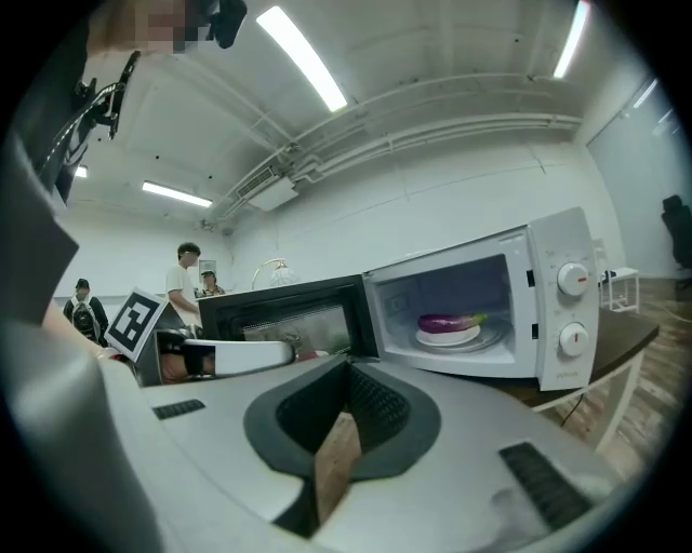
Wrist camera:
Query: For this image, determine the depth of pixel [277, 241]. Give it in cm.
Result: around 330.4 centimetres
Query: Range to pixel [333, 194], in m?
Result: around 2.770 metres
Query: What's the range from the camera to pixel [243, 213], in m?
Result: around 3.512 metres
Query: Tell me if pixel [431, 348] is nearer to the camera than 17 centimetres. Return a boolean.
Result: false
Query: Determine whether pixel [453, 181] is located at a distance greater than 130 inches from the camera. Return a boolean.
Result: false
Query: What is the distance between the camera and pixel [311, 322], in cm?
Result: around 32.9 centimetres
